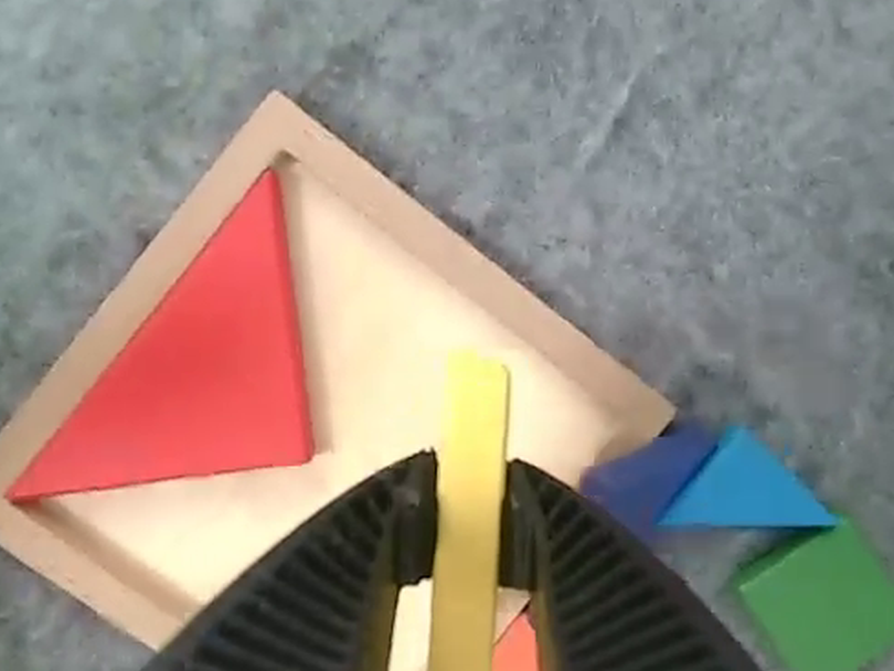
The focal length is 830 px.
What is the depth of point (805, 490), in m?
0.208
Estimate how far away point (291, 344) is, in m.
0.198
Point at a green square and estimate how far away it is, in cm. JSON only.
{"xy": [827, 602], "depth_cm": 21.1}
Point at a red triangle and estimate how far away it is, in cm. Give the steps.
Position in the image: (198, 370)
Opposite edges: (136, 331), (302, 463)
Size in the image = √((302 − 136)² + (463 − 331)²) = 212 px
Physical size ≈ 4.9 cm
Depth = focal length × physical size / size in the image = 830 × 4.9 / 212 = 19.2 cm
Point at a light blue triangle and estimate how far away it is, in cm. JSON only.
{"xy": [745, 487], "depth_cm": 20.7}
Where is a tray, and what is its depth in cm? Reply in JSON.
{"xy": [454, 240], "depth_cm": 20.4}
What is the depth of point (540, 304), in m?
0.203
